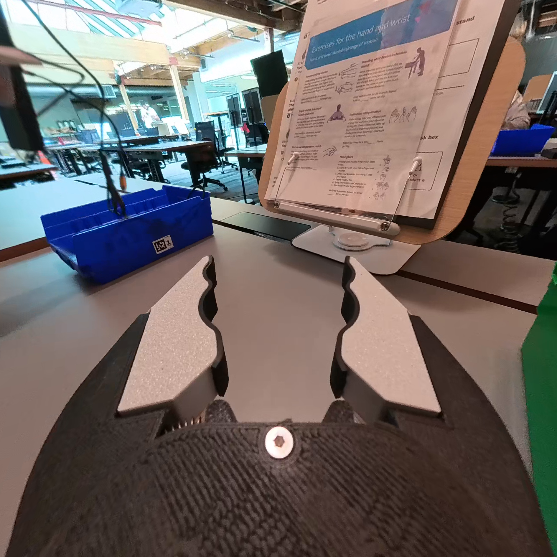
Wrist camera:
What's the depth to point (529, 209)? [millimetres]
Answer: Seen from the camera, point (529, 209) lies at a depth of 1888 mm.
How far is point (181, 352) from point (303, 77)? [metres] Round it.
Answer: The direct distance between point (181, 352) and point (303, 77) works out to 0.50 m.
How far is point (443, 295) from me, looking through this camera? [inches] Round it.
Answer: The estimated depth of point (443, 295) from the camera is 14 in.
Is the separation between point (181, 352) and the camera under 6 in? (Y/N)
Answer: Y.
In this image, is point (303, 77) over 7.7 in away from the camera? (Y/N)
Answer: Y.
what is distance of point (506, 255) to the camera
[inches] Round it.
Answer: The estimated depth of point (506, 255) from the camera is 17 in.
